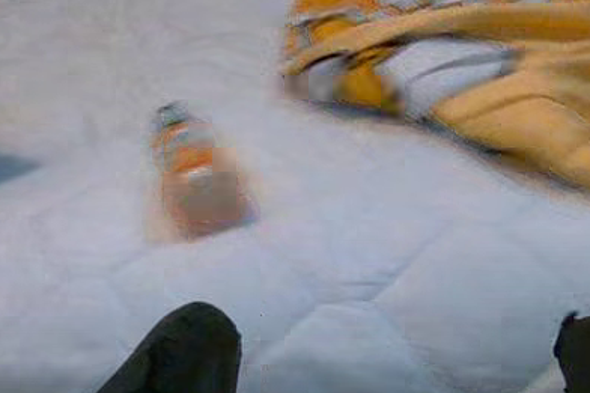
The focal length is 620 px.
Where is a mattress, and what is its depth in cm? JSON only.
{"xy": [398, 285], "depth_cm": 42.3}
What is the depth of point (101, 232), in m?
0.48
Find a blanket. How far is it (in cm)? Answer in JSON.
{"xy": [504, 39], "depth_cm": 55.6}
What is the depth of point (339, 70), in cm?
58.7
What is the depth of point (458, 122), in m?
0.51
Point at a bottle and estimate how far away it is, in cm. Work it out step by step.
Position in the image: (203, 201)
Edges: (161, 178), (228, 155)
Size in pixels = sqrt((228 - 161)^2 + (178 - 155)^2) = 71 px
Actual size ≈ 5.2 cm
Distance from the camera = focal length * actual size / size in pixels = 620 * 5.2 / 71 = 45.4 cm
